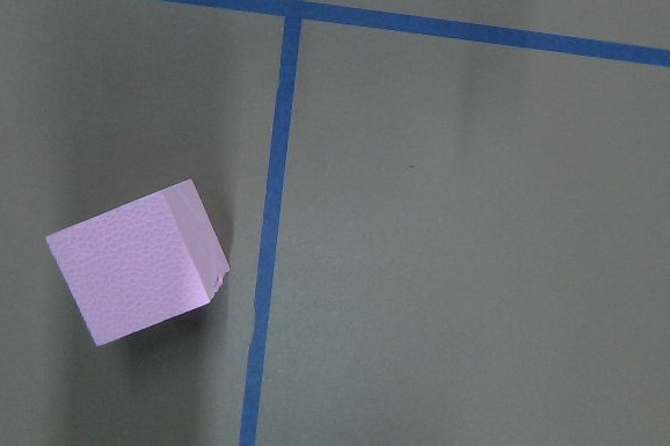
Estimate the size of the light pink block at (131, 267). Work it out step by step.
True size ≈ 8.2 cm
Edges: (71, 292), (215, 234)
Size in pixels = √((215 − 71)² + (292 − 234)²) = 155 px
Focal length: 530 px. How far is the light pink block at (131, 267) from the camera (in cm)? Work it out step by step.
Distance from the camera = focal length × true size ÷ size in pixels = 530 × 8.2 ÷ 155 = 28.0 cm
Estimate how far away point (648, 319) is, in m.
0.35
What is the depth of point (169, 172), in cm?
32.1
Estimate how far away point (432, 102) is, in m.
0.33
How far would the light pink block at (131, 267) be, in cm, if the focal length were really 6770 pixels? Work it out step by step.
Distance from the camera = focal length × true size ÷ size in pixels = 6770 × 8.2 ÷ 155 = 358.2 cm
